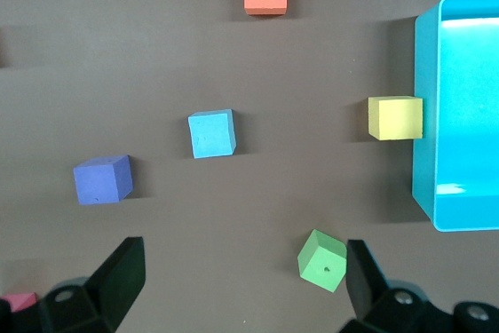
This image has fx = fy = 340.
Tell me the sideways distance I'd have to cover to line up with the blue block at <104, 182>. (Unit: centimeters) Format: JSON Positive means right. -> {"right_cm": -23.6}
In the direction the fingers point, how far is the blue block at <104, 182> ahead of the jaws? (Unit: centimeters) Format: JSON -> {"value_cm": 34.5}
